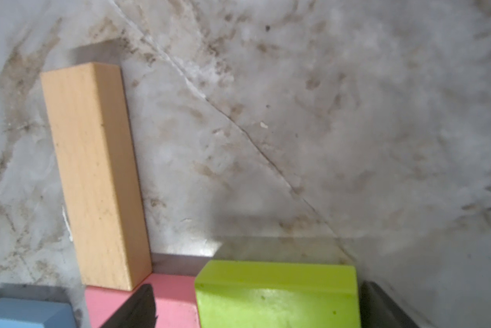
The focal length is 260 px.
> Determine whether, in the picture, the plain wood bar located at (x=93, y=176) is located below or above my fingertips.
above
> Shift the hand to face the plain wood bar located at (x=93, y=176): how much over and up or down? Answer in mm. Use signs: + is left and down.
[69, -30]
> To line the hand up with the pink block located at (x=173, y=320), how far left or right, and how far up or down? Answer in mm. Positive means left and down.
[36, 19]
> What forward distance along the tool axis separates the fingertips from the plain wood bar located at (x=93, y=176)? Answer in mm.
29
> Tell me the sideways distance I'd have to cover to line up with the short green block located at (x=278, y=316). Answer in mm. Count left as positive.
-6
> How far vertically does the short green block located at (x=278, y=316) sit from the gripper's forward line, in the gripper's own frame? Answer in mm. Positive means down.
4
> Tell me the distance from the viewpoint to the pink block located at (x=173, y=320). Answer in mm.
108
